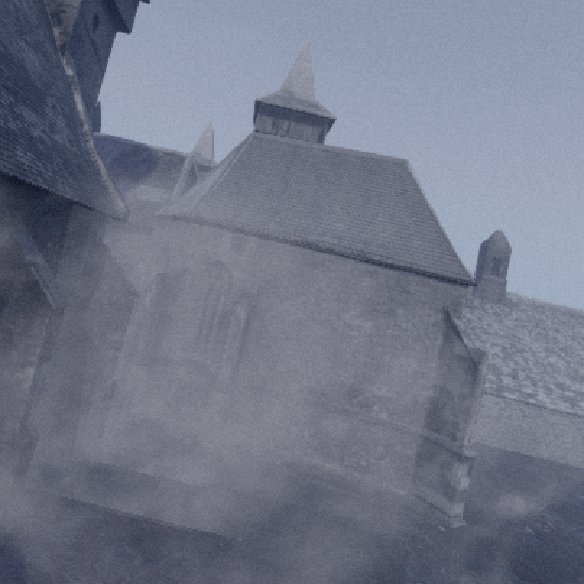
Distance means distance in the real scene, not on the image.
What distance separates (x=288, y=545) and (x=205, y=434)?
14.9 feet

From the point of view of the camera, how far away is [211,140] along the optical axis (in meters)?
45.0

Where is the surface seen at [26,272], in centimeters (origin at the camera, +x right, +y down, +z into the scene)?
(-499, -37, 829)

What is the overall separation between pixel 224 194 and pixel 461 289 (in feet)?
30.1

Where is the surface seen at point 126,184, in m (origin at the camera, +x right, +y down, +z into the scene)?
(-8.49, -5.53, 22.54)

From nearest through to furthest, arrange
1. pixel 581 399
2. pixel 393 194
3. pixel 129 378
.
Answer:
pixel 129 378
pixel 393 194
pixel 581 399

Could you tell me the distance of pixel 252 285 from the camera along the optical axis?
16393mm

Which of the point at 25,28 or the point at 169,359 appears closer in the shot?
the point at 25,28

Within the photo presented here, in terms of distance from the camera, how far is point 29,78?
9481mm

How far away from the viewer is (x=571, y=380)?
2995 cm

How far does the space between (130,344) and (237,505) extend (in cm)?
792

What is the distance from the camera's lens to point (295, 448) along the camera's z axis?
16493 millimetres

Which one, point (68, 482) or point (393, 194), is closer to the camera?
point (68, 482)

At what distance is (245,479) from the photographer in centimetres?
1509

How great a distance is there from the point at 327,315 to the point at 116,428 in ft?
26.8

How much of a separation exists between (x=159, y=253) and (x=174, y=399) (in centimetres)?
562

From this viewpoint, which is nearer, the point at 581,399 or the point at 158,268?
the point at 158,268

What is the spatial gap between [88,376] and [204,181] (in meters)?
9.37

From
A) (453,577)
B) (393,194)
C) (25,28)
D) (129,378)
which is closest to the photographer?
(25,28)

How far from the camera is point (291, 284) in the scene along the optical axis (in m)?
16.6

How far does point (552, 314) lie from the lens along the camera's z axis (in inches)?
1347

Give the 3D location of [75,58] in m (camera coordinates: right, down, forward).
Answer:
(-6.68, -7.21, 13.03)

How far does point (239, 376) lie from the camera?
1677 centimetres
